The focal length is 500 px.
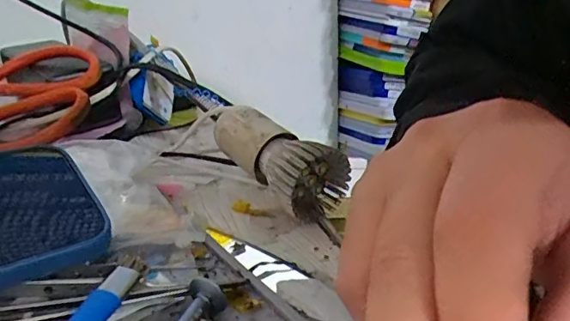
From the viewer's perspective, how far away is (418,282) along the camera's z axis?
0.398ft

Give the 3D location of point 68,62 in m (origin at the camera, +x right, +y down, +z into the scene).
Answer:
(-0.168, -0.076, 0.387)

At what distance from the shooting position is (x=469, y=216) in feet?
0.397

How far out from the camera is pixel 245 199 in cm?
31.4

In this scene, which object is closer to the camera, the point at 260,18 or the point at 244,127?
the point at 244,127

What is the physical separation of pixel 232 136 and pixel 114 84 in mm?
128

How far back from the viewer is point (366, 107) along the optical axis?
1.021 meters

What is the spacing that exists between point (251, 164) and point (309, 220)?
49mm

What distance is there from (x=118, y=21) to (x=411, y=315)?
14.81 inches

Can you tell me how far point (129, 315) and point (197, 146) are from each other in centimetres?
20.9

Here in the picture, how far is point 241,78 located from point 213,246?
0.690m

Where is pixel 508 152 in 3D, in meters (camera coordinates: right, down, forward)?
(0.058, -0.002, 0.130)

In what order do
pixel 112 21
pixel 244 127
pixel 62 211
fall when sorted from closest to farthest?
pixel 62 211, pixel 244 127, pixel 112 21

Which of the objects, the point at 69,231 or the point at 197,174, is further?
the point at 197,174

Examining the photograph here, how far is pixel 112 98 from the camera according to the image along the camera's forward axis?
39.3 centimetres

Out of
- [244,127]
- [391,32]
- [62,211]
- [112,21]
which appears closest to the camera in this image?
[62,211]

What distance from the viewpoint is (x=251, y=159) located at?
300mm

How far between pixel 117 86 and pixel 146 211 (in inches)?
6.43

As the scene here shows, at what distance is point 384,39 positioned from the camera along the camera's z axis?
919mm

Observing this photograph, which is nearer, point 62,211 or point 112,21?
point 62,211

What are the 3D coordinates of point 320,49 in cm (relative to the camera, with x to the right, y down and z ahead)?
(7.9, -24.6, 110.3)

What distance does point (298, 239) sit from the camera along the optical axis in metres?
0.276

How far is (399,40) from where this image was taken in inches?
36.25
